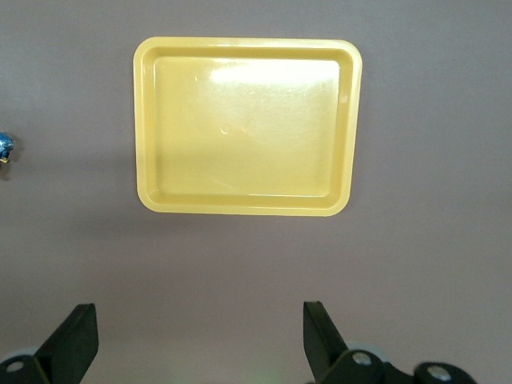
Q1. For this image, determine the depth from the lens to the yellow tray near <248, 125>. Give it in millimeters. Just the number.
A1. 550

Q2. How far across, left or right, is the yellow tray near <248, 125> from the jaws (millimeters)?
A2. 53 to the right

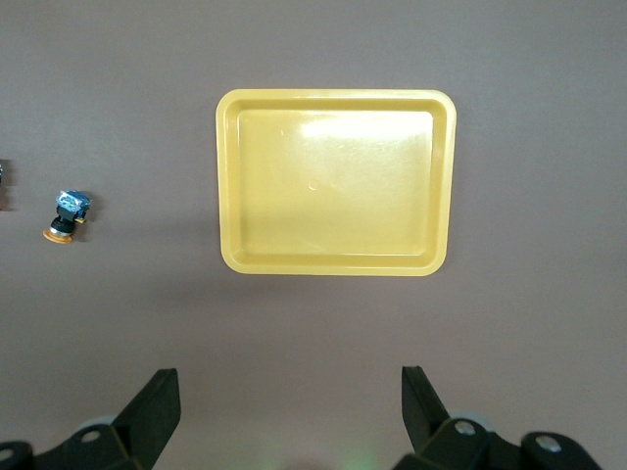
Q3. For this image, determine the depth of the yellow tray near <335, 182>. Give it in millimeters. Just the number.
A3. 563

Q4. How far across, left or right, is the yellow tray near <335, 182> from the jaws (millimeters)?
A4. 44 to the right

